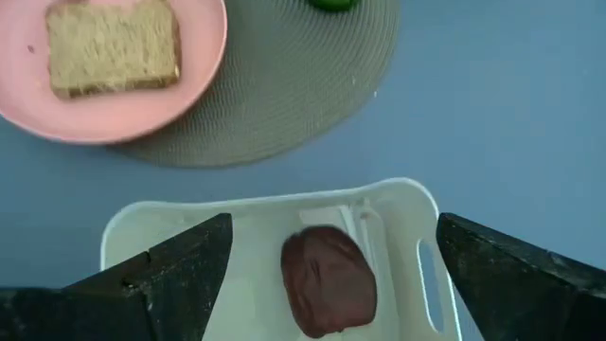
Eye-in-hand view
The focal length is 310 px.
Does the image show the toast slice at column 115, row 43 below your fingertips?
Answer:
No.
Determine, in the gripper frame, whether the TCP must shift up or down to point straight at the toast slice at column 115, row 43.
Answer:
Move up.
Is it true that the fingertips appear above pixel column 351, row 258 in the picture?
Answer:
Yes.
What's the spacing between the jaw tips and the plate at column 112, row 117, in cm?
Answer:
I'd put it at 22.7 cm.
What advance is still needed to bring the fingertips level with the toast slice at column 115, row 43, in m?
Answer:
Estimated 0.177 m.
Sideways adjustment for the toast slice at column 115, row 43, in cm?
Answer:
Something like 16.8 cm left.
